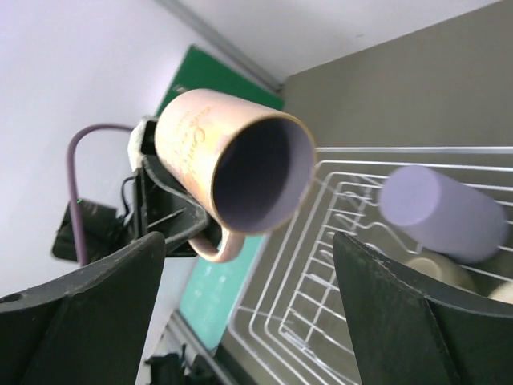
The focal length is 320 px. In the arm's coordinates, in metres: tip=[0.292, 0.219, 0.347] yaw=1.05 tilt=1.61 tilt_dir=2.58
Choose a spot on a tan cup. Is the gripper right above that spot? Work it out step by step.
Tan cup: pixel (241, 154)
Going straight down, the gripper lands at: (494, 365)
Gap right in the image ≈ -0.042 m
Gap up in the image ≈ 0.122 m
Image right, in the arm's axes = (cos(yaw), sin(yaw)) = (cos(1.05), sin(1.05)) = (0.498, 0.867)
Image up, in the arm's axes = (-sin(yaw), cos(yaw)) = (-0.867, 0.498)
Move = gap right × image right + gap up × image up = -0.042 × (0.498, 0.867) + 0.122 × (-0.867, 0.498) = (-0.127, 0.024) m
Goal = tip + move = (0.292, 0.219) + (-0.127, 0.024) = (0.165, 0.243) m
Length of the move = √((-0.127)² + 0.024²) = 0.129 m
Lined up (within 0.02 m)? 0.129 ≥ 0.02, so no
